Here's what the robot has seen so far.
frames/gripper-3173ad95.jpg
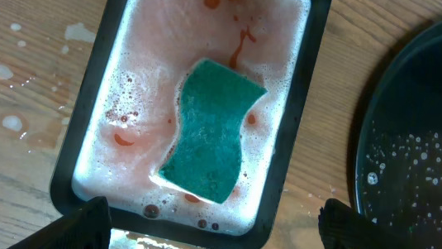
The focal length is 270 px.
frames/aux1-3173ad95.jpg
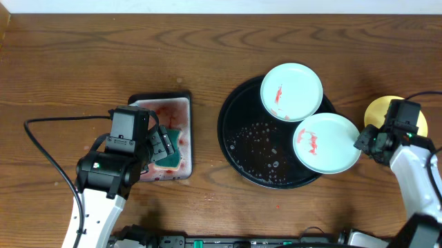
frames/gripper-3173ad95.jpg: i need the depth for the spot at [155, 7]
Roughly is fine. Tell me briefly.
Close to 10 inches.

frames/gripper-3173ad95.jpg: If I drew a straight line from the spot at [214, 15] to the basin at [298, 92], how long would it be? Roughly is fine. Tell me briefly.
Around 4 inches, point to point.

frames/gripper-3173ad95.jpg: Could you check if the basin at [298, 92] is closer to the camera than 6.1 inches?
No.

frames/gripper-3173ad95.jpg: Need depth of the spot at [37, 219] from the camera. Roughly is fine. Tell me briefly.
Maybe 9 inches.

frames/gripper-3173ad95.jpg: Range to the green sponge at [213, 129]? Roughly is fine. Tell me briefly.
Looks like 10 inches.

